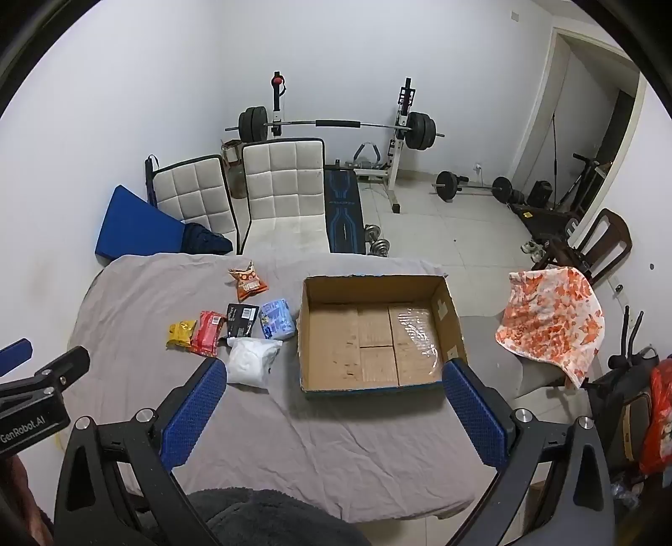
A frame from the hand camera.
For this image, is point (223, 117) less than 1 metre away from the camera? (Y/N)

N

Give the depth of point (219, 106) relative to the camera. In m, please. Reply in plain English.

Its depth is about 1.51 metres.

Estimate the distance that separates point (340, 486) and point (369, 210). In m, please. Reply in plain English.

Around 1.96 metres.

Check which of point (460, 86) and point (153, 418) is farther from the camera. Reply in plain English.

Point (460, 86) is the farther one.

